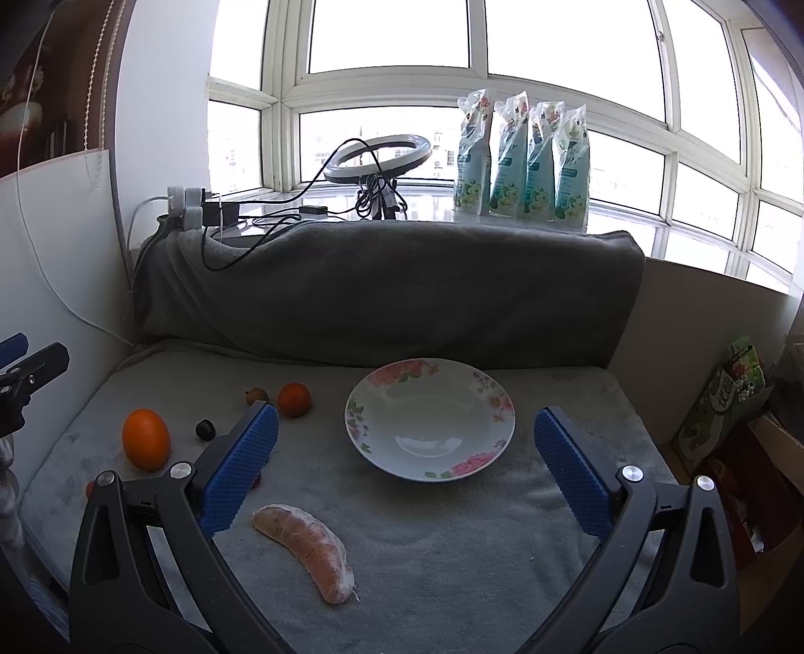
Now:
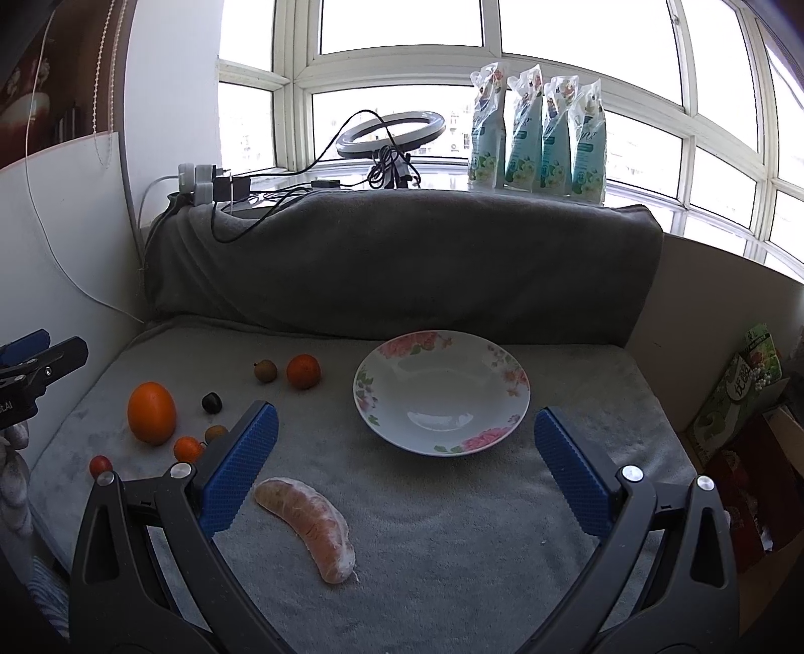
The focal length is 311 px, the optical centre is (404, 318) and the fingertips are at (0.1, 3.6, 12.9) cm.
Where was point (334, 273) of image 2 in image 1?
[323, 303]
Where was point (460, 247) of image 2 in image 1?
[445, 278]
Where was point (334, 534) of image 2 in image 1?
[333, 557]
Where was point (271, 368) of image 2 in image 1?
[262, 395]
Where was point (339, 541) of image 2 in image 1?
[339, 564]
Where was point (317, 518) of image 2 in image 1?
[316, 543]
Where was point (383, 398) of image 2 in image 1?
[373, 426]
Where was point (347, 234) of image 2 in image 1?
[335, 264]
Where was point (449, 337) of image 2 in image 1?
[436, 365]
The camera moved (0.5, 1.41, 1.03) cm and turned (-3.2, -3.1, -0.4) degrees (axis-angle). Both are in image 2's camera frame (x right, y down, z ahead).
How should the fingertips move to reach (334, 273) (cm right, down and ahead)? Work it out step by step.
Same point in image 1: (323, 303)
Lens distortion: too large to triangulate
Depth ~ 36.4 cm
Right of the camera ~ -8.4 cm
Down from the camera ~ -5.3 cm
From the fingertips = (right, down, depth) - fingertips = (-8.4, -5.3, 36.4) - (0.1, 3.6, 12.9) = (-8.5, -8.9, 23.5) cm
If I closed now, would that point be between the fingertips? no
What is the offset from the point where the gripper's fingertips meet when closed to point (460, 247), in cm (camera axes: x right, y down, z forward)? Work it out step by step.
Same point in image 1: (445, 278)
Lens distortion: too large to triangulate
Depth ~ 34.6 cm
Right of the camera ~ 6.4 cm
Down from the camera ~ -8.1 cm
From the fingertips = (right, down, depth) - fingertips = (6.4, -8.1, 34.6) - (0.1, 3.6, 12.9) = (6.3, -11.7, 21.7) cm
If I closed now, would that point be between the fingertips? no
